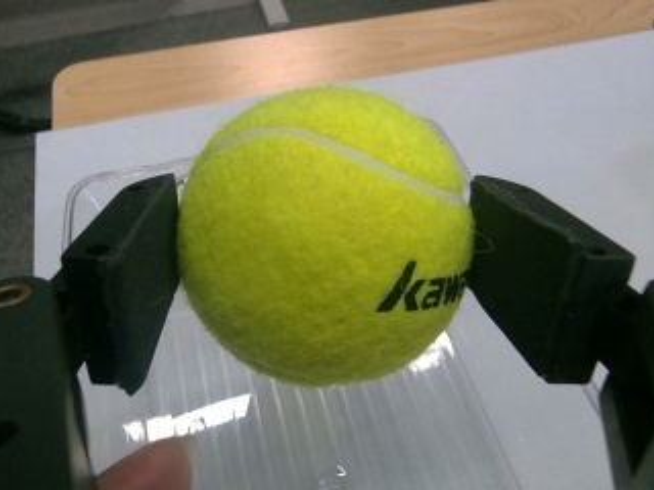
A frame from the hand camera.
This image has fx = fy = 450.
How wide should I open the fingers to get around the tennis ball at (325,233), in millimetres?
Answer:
About 54 millimetres.
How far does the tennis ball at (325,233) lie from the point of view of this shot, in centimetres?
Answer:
About 6.6 centimetres.
